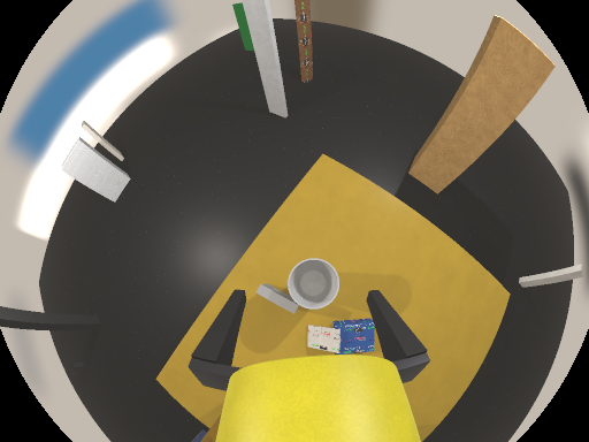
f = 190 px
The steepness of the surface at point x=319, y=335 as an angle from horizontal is 38°.
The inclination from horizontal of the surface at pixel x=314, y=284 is 0°.
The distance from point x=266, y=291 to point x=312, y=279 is 11.4 cm.
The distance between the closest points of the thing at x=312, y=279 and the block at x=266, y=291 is 1.0 cm.
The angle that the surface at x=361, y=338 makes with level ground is 0°.
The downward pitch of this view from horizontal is 72°.
